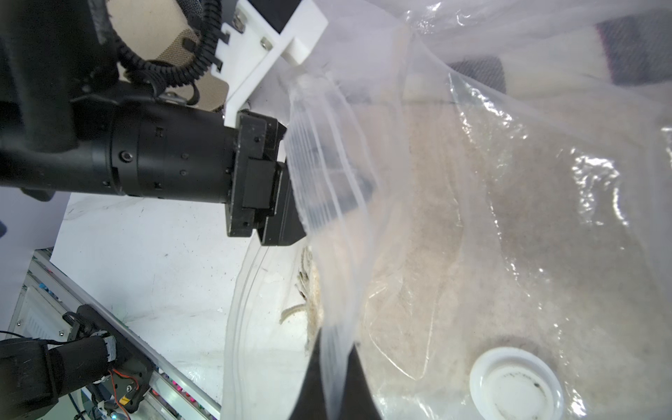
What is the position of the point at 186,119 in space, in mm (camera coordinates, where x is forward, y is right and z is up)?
(139, -86, 48)

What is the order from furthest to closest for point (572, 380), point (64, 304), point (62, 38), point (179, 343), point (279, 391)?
point (64, 304), point (179, 343), point (279, 391), point (572, 380), point (62, 38)

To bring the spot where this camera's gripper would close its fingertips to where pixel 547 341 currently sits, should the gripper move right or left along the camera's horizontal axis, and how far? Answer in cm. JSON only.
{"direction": "right", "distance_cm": 15.1}

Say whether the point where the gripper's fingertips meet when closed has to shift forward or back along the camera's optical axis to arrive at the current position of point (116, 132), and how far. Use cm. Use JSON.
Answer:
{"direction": "forward", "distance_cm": 2.8}

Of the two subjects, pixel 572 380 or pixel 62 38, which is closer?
pixel 62 38

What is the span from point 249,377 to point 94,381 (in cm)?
26.6

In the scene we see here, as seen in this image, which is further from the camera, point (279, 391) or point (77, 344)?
point (77, 344)

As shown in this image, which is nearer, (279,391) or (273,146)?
(273,146)

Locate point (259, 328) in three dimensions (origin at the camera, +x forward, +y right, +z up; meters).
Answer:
(0.300, -0.093, -0.143)

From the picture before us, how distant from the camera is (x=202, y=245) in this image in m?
0.35

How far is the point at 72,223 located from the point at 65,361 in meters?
0.26

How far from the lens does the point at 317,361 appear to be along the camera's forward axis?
0.07 metres

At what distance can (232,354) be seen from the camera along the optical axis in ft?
1.01

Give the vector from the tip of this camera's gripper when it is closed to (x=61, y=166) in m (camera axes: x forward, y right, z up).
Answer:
(0.023, -0.137, 0.070)

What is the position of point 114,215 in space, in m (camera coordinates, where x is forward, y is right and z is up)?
(0.425, -0.393, -0.013)

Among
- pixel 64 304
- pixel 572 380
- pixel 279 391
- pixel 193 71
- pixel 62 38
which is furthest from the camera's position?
pixel 64 304

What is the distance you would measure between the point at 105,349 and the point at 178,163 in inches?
16.29

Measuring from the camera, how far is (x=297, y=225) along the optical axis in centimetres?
15.5

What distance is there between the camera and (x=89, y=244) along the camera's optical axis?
43.9cm

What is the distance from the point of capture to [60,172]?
119 millimetres

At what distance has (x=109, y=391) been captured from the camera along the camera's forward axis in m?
0.36

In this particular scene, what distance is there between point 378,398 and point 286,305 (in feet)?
0.44

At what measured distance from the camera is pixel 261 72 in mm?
141

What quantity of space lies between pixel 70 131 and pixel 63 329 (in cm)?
54.9

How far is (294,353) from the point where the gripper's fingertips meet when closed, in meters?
0.22

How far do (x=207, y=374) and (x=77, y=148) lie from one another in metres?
0.31

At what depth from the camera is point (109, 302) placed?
1.319 ft
